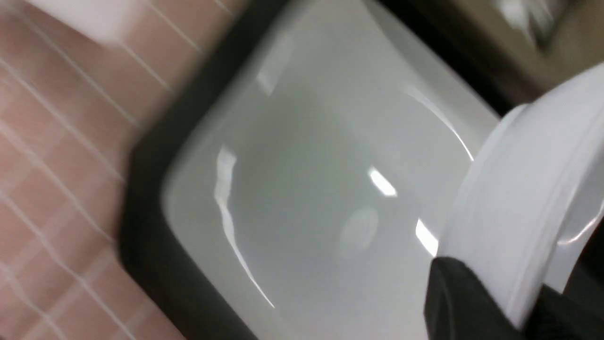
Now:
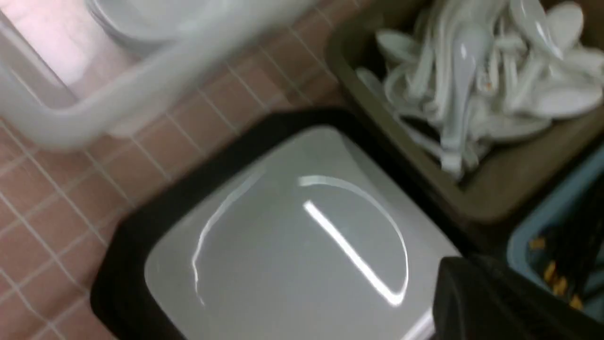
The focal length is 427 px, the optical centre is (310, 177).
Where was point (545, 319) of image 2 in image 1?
on the gripper
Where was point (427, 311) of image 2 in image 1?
[508, 271]
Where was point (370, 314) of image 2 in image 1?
hidden
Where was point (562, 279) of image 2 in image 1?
out of view
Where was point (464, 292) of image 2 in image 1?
on the gripper
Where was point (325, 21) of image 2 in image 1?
out of view
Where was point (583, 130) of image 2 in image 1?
out of view
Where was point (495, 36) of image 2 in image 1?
out of view
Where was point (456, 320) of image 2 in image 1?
on the gripper
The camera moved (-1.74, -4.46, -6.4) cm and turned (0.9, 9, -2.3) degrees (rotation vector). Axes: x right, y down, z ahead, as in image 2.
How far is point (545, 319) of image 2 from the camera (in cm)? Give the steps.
In image 1: it moves with the camera, so can't triangulate
Depth: about 8.2 cm
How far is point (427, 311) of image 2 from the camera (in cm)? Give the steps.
In image 1: (508, 271)
Lens distortion: small
Without the rotation = (508, 271) rotated by (-0.9, -9, 2.3) degrees = (428, 279)
Disparity in y = 279 - 311 = -32 px
Pixels from centre = 279 - 177 = 102 px
Depth = (focal length * move down - pixels from centre * move ahead) / disparity = (427 * (-4.46) - 102 * (-6.4)) / (-32) = (-1904.42 - (-652.8)) / (-32) = -1251.62 / (-32) = 39.1 cm
